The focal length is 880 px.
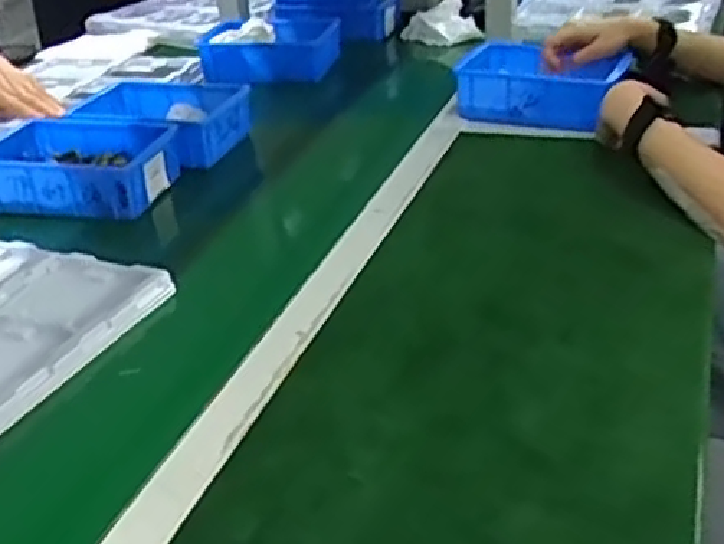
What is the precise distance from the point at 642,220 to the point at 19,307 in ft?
1.917

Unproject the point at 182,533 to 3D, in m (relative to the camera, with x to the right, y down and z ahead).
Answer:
(-0.110, 0.159, 0.531)

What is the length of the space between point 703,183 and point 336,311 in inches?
13.89

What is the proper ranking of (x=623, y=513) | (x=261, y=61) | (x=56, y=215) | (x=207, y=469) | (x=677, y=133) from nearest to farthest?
(x=623, y=513) → (x=207, y=469) → (x=677, y=133) → (x=56, y=215) → (x=261, y=61)

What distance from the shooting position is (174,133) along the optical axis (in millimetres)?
1029

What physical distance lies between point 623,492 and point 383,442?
0.161 meters

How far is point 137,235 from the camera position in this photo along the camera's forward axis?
38.42 inches

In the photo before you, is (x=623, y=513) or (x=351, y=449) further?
(x=351, y=449)

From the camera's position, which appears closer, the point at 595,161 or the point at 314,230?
the point at 595,161

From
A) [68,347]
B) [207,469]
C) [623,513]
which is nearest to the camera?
[623,513]

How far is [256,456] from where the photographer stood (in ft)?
1.927

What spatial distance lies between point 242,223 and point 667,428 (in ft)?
3.994

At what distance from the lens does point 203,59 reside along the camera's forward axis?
1.312 meters

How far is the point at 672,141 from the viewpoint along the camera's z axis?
840 mm

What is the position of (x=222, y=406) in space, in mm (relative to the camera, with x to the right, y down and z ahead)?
(-103, 100, 646)

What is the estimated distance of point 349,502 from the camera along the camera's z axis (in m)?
0.534

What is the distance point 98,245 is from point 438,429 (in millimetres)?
527

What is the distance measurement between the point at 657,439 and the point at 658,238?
11.82 inches

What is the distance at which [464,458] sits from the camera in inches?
22.73

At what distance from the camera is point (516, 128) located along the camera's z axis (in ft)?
3.573

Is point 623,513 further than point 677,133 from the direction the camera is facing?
No

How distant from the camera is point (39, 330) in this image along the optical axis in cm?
73.5

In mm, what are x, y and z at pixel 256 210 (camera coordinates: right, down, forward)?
(-203, -118, 1698)
